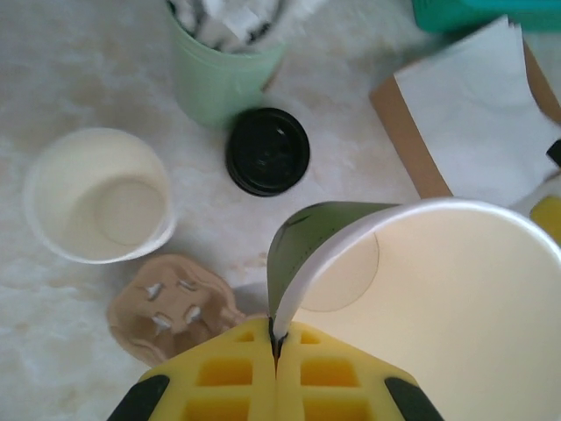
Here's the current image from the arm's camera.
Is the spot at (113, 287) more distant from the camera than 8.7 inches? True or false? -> true
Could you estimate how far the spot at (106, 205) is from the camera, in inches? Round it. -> approximately 13 inches
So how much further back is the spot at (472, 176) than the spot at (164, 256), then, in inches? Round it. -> approximately 3 inches
